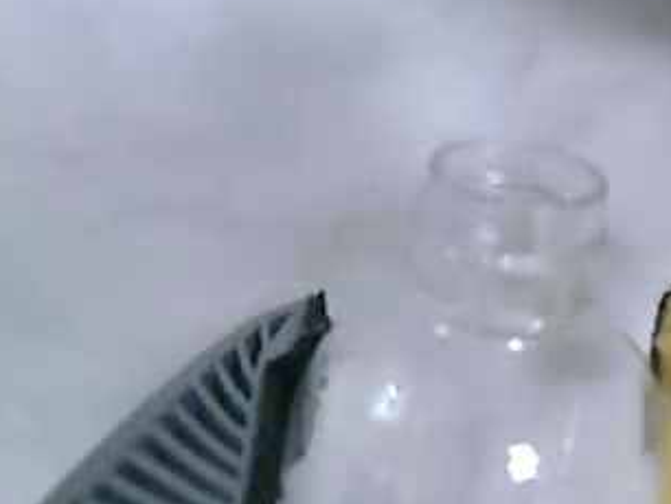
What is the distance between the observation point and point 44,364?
152mm

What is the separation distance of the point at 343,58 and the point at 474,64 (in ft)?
0.057

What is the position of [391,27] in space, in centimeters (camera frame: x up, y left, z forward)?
(2.9, -0.7, 12.8)

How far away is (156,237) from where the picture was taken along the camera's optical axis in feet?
0.469

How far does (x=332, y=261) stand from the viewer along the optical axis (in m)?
0.140

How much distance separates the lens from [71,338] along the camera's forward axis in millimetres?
150

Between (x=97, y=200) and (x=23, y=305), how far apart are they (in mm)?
20

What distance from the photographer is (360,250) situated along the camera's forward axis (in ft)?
0.456

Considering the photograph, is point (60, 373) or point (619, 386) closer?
point (619, 386)

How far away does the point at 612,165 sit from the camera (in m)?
0.129

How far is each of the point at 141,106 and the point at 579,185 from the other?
0.198 feet

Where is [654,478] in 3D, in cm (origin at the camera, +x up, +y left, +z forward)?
(-2.2, -3.1, 9.7)

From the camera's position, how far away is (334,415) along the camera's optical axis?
110mm

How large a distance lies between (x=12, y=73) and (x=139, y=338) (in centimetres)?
4.1

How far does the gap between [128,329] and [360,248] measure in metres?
0.036

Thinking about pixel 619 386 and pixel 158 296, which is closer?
pixel 619 386

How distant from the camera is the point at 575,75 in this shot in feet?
0.414

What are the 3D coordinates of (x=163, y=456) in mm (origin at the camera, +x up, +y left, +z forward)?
(-20, 16, 99)

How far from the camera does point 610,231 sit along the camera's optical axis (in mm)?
133

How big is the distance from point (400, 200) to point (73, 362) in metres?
0.054
